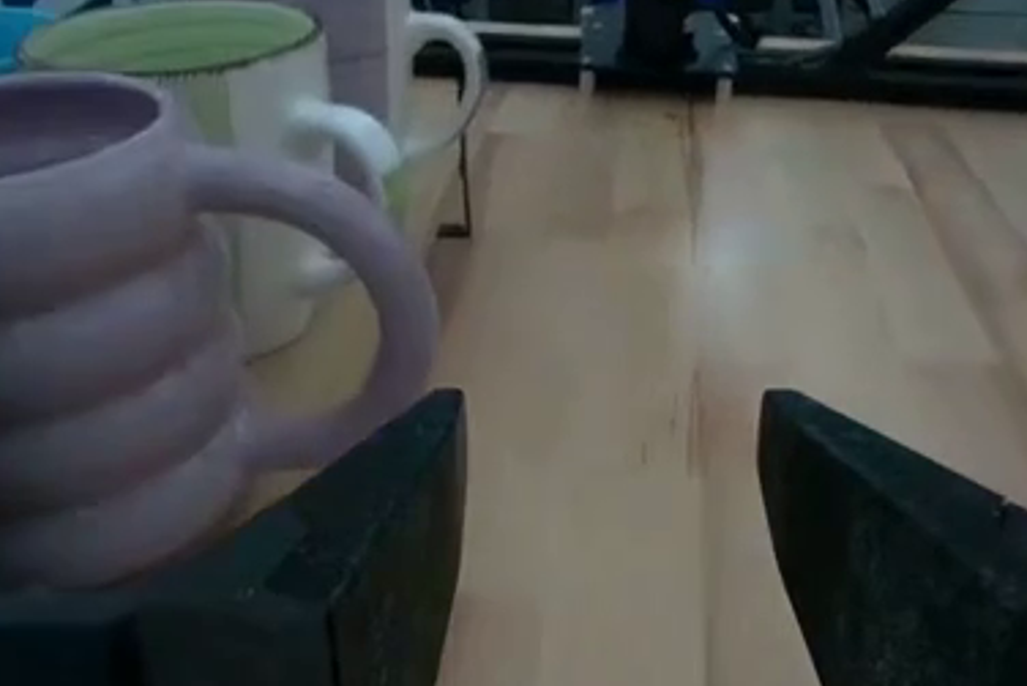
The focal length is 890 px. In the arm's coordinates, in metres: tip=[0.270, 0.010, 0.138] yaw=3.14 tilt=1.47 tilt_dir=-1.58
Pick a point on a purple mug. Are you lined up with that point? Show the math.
Purple mug: pixel (45, 189)
Spot straight below the gripper: below the picture
Error right in the picture ≈ -0.103 m
Error up in the picture ≈ 0.064 m
Picture right, in the arm's axes = (cos(yaw), sin(yaw)) = (cos(3.14), sin(3.14)) = (-1.000, 0.002)
Picture up, in the arm's axes = (-sin(yaw), cos(yaw)) = (-0.002, -1.000)
Move = error right · picture right + error up · picture up = -0.103 · (-1.000, 0.002) + 0.064 · (-0.002, -1.000) = (0.103, -0.064) m
Target = tip + move = (0.270, 0.010) + (0.103, -0.064) = (0.373, -0.054) m
Length of the move = √(0.103² + (-0.064)²) = 0.121 m
Lined up (within 0.02 m)? 0.121 ≥ 0.02, so no
